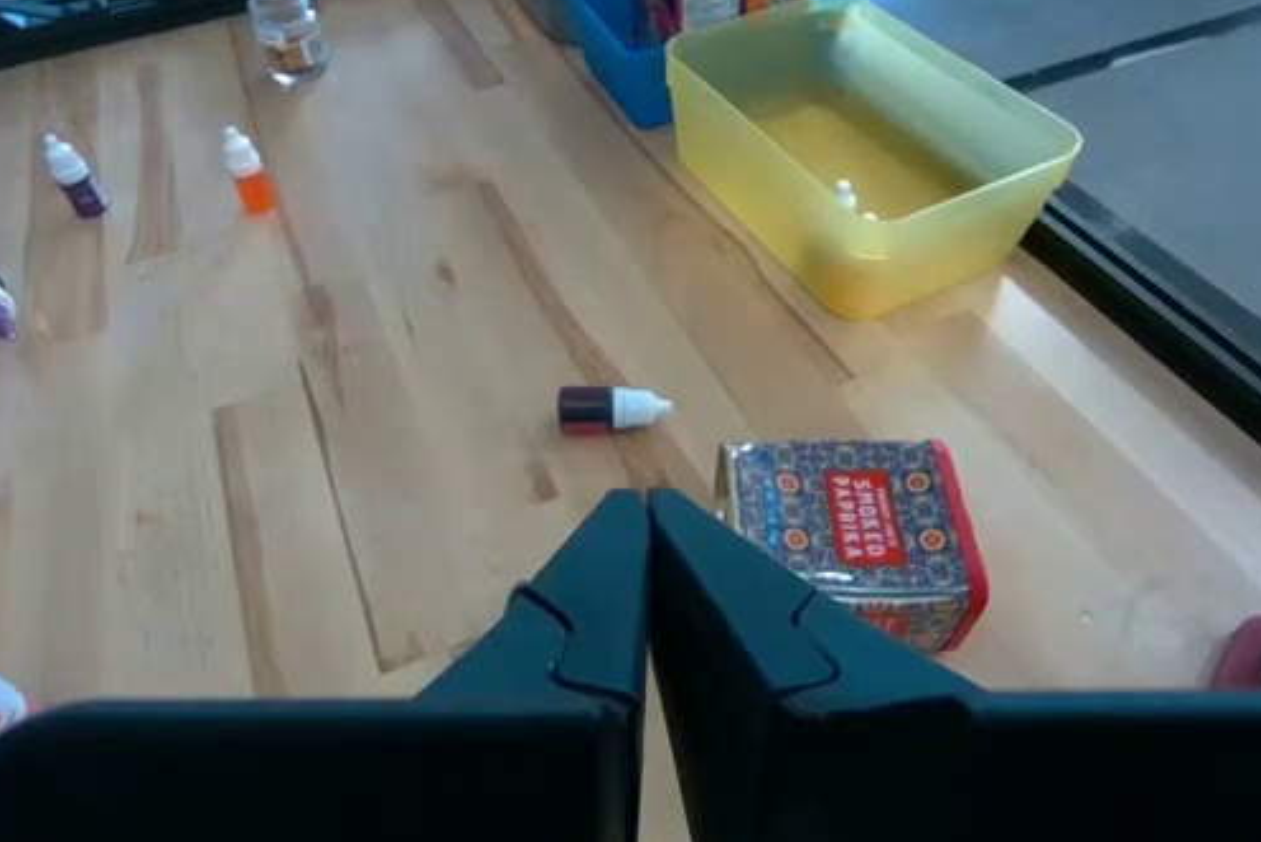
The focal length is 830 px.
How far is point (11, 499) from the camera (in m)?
0.36
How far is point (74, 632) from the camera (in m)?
0.32
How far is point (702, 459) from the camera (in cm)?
35.1
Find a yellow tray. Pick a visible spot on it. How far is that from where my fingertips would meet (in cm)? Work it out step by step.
Where the fingertips would meet: pixel (658, 540), depth ≈ 10.9 cm
Yellow tray: pixel (824, 100), depth ≈ 50.5 cm
Forward = object depth − fingertip depth = 50.5 − 10.9 = 39.6 cm
Right of the fingertips ≈ 14.1 cm
Down from the fingertips ≈ -20.1 cm
Straight-line distance = √(forward² + right² + down²) = √(39.6² + 14.1² + (-20.1)²) = 46.6 cm
